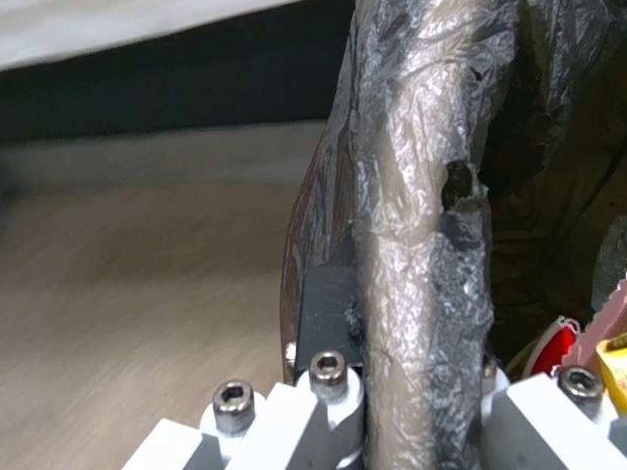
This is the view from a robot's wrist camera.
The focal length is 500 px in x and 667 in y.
Is the point at (x=492, y=9) out past 5 cm from the camera? (Y/N)

Y

Quick one: depth of the point at (x=336, y=304) (centimetres)? Roughly is fine. Reply in plain English.

Close to 12 cm.

please estimate depth for the point at (x=459, y=244)
(Unit: centimetres) Roughly is fine. Reply in plain English.

Roughly 10 cm.

How far from the point at (x=492, y=9) is the point at (x=321, y=383) (centimetres)? Roughly is fine. Reply in plain English.

Roughly 7 cm in a straight line.

How far do you reckon the point at (x=459, y=244) is from the point at (x=336, y=304) (centimetres)? Roughly is fine. Reply in plain English.

3 cm or so.

Say the depth of the point at (x=439, y=132). (Unit: centimetres) Roughly is fine. Reply in plain English.

The point at (x=439, y=132) sits about 10 cm away.

What distance is the point at (x=321, y=383) from the camera at (centimetres)? Roughly is fine. Reply in plain English.

I'd estimate 10 cm.

Between the point at (x=439, y=132) and the point at (x=192, y=461), how far is it (centimetres)? Roughly is fine. Reply in plain English.

It comes to 6 cm.

